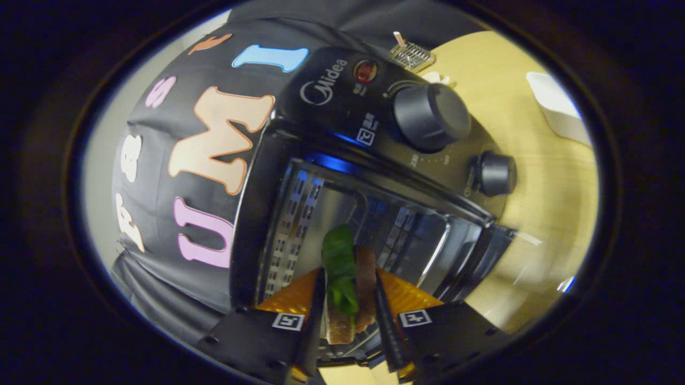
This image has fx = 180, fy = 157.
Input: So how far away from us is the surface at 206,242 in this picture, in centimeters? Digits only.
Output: 47.1
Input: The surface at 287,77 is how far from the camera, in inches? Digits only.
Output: 16.8
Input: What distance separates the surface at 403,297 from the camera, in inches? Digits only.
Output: 3.3
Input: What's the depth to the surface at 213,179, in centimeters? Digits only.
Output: 43.6
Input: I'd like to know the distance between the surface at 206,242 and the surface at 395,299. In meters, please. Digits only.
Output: 0.674
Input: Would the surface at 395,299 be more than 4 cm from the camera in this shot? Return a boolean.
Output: true
